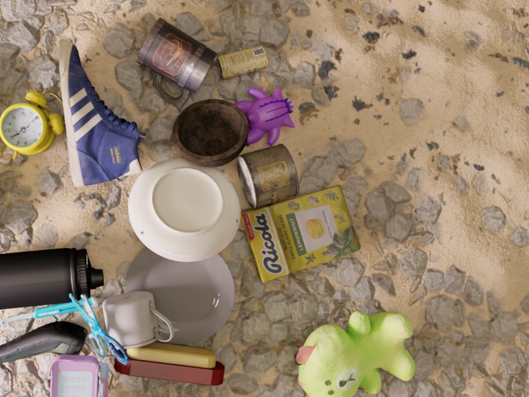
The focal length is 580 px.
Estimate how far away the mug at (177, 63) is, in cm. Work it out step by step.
Opposite edges: (142, 44), (202, 82)
True span ≈ 11.5 cm
Apparent span = √((202 - 142)² + (82 - 44)²) = 71 px
Depth = focal length × true span / apparent span = 580 × 11.5 / 71 = 93.9 cm
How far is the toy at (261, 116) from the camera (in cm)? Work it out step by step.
Opposite edges: (236, 105), (293, 105)
True span ≈ 9.4 cm
Apparent span = 293 - 236 = 57 px
Depth = focal length × true span / apparent span = 580 × 9.4 / 57 = 95.6 cm
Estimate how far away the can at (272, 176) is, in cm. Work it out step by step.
Opposite edges: (241, 183), (296, 168)
True span ≈ 9.2 cm
Apparent span = √((296 - 241)² + (183 - 168)²) = 57 px
Depth = focal length × true span / apparent span = 580 × 9.2 / 57 = 93.6 cm
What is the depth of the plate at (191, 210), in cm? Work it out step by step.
Opposite edges: (127, 210), (240, 210)
True span ≈ 17.9 cm
Apparent span = 240 - 127 = 113 px
Depth = focal length × true span / apparent span = 580 × 17.9 / 113 = 91.9 cm
